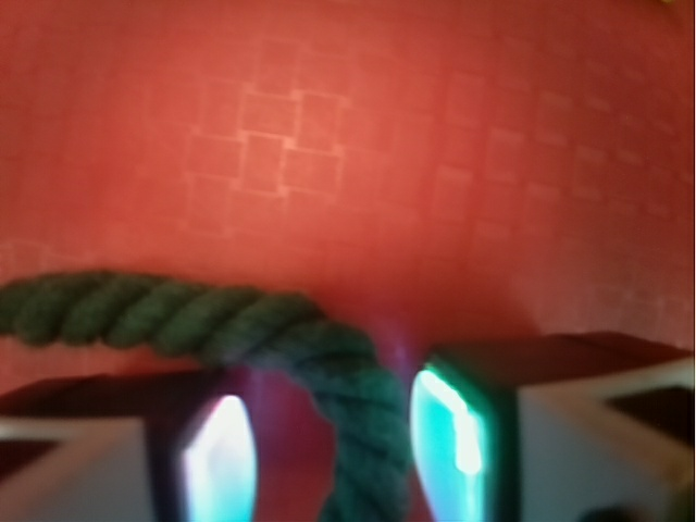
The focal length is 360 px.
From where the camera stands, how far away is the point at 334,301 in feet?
0.207

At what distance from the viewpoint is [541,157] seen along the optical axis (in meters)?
0.062

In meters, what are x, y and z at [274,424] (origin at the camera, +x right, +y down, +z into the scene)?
(-0.010, 0.029, 0.064)

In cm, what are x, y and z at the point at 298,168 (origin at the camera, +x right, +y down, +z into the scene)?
(-0.6, -1.7, 6.2)

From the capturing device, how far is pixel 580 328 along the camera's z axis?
0.211ft

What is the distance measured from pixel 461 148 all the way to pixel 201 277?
0.051 m

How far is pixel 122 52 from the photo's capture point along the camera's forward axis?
0.060 m

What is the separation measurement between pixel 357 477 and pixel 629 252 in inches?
2.54

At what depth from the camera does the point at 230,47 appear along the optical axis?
61mm

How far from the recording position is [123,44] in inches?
2.37

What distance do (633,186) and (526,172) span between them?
22 millimetres

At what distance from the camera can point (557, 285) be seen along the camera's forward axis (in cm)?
6.4

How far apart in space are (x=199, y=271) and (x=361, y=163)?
0.034 meters

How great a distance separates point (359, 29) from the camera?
0.061 m

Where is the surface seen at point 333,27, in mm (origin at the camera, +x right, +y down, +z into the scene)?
(0, -42, 61)

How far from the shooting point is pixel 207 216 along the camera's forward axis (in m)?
0.062

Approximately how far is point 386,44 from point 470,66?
0.015 meters
